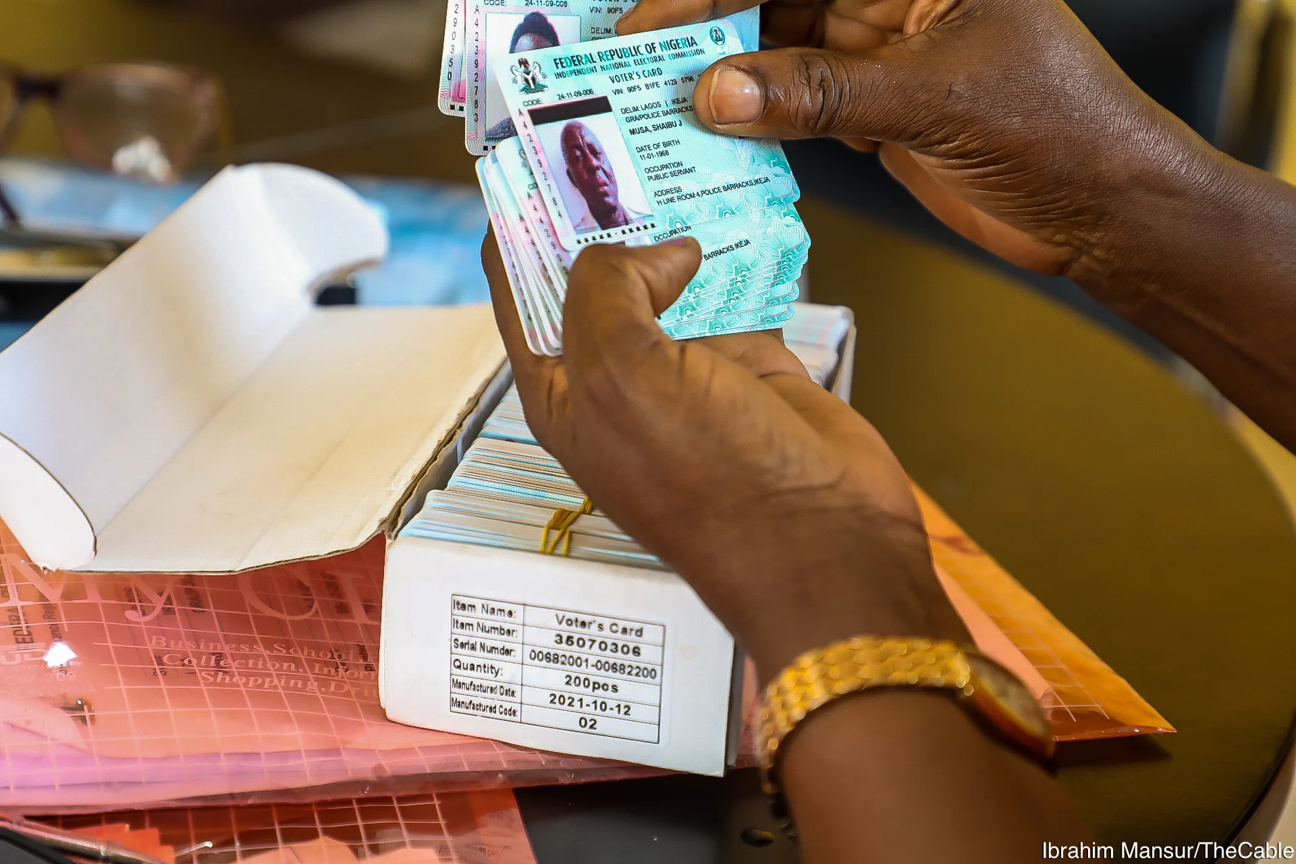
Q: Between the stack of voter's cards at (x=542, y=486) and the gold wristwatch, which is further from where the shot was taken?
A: The stack of voter's cards lies farther out.
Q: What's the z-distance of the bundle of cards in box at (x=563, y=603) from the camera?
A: It's roughly 435 mm from the lens.
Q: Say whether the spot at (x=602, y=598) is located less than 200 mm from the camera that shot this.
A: no
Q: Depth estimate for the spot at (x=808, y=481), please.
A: Roughly 408 mm from the viewpoint.
